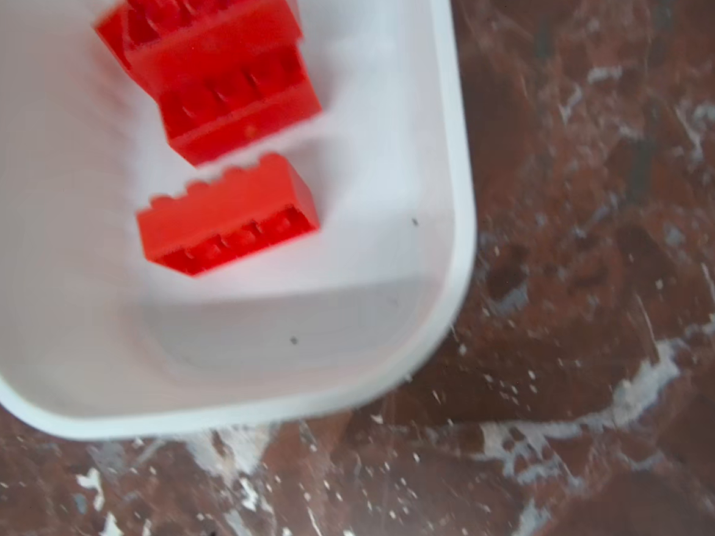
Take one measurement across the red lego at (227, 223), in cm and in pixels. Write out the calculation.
Physical size ≈ 3.3 cm
Edge pixels: (212, 183), (240, 257)
Apparent size = √((240 − 212)² + (257 − 183)²) = 79 px
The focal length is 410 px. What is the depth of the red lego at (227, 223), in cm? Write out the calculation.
Depth = focal length × physical size ÷ apparent size = 410 × 3.3 ÷ 79 = 17.1 cm
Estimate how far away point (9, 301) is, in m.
0.137
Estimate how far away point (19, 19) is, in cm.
15.4
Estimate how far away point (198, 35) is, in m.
0.154
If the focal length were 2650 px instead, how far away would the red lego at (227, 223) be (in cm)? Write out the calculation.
Depth = focal length × physical size ÷ apparent size = 2650 × 3.3 ÷ 79 = 110.7 cm
